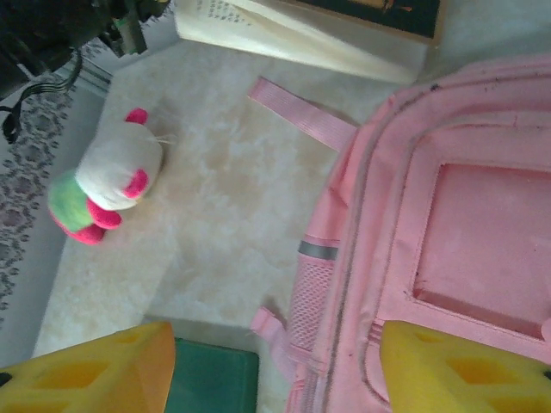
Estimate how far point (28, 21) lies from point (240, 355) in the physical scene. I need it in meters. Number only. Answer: 0.268
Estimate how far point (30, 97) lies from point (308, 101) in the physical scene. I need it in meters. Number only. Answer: 0.548
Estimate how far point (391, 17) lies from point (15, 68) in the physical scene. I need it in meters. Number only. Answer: 0.233
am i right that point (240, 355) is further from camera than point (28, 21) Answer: yes
